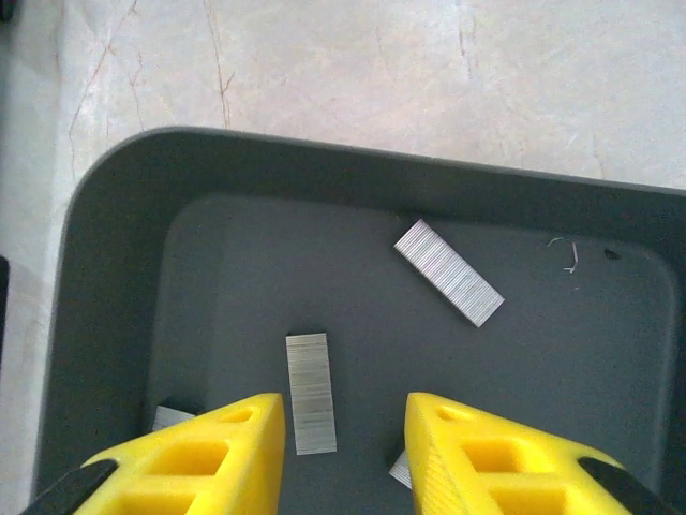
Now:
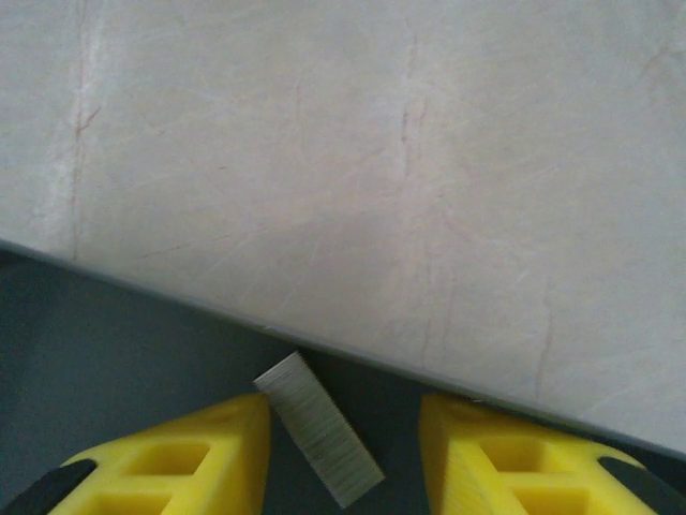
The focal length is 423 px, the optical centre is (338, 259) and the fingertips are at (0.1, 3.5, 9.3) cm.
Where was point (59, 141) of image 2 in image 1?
[209, 103]
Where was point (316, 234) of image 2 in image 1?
[412, 135]
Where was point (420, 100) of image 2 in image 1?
[470, 20]
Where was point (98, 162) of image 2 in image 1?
[240, 112]
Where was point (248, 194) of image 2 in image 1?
[355, 115]
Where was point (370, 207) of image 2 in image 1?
[448, 107]
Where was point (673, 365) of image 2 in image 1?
out of view
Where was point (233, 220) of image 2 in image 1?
[348, 136]
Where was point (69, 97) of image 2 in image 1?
[210, 69]
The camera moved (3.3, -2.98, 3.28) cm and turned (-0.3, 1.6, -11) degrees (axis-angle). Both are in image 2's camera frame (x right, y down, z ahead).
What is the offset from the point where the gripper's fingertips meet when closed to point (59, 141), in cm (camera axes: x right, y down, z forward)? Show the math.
Match in image 1: (209, 103)
Lens distortion: small
With the camera's turn undone = (209, 103) rotated by (0.3, -1.6, 11) degrees = (229, 76)
Parallax in x = 229 - 59 = 170 px
Pixels from centre = 229 - 338 = -109 px
Depth = (focal length · move right - pixels from centre · move ahead) / parallax = (423 · 3.3 - (-109) · 3.28) / 170 = (1395.9 - (-357.52)) / 170 = 1753.42 / 170 = 10.3 cm
Right of the camera = (x - centre x) · depth / focal length = (59 - 338) · 10.3 / 423 = -6.8 cm
Down from the camera = (y - centre y) · depth / focal length = (141 - 259) · 10.3 / 423 = -2.9 cm
From the fingertips = (right, down, depth) - fingertips = (-6.8, -2.9, 10.3) - (0.1, 3.5, 9.3) = (-6.9, -6.4, 1.0) cm
Between the fingers? no
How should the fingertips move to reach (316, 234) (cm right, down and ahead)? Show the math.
Match in image 1: (412, 135)
Lens distortion: small
With the camera's turn undone = (412, 135) rotated by (0.3, -1.6, 11) degrees = (422, 148)
Parallax in x = 422 - 316 = 106 px
Pixels from centre = 422 - 338 = 84 px
Depth = (focal length · move right - pixels from centre · move ahead) / parallax = (423 · 3.3 - 84 · 3.28) / 106 = (1395.9 - 275.52) / 106 = 1120.38 / 106 = 10.6 cm
Right of the camera = (x - centre x) · depth / focal length = (316 - 338) · 10.6 / 423 = -0.6 cm
Down from the camera = (y - centre y) · depth / focal length = (234 - 259) · 10.6 / 423 = -0.6 cm
From the fingertips = (right, down, depth) - fingertips = (-0.6, -0.6, 10.6) - (0.1, 3.5, 9.3) = (-0.7, -4.1, 1.3) cm
Between the fingers? no
